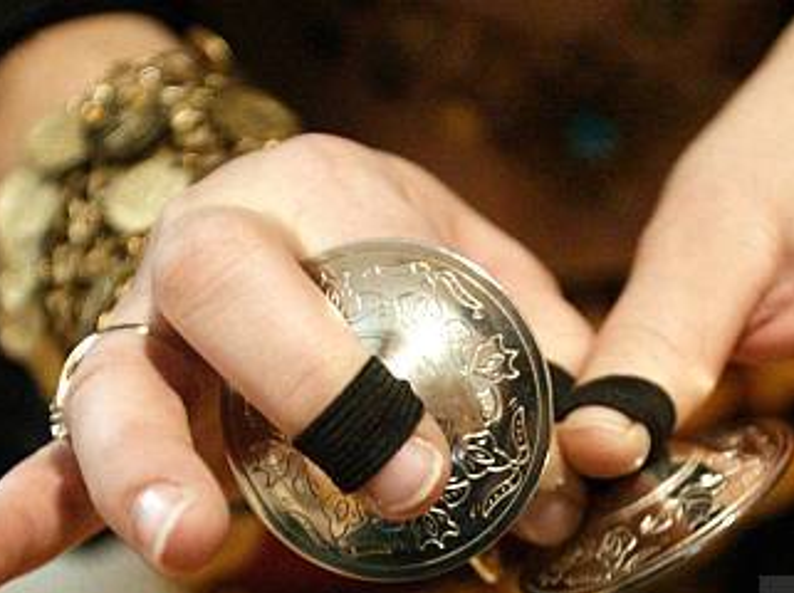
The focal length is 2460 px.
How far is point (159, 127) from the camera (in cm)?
47.3
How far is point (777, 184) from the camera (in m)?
0.469
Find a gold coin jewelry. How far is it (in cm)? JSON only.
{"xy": [110, 191], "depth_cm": 46.8}
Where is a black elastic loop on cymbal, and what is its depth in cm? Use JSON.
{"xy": [362, 426], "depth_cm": 38.6}
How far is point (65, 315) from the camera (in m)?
0.470
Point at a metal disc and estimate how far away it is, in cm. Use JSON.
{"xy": [451, 386], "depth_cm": 41.5}
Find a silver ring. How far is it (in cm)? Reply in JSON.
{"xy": [72, 371], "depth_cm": 41.8}
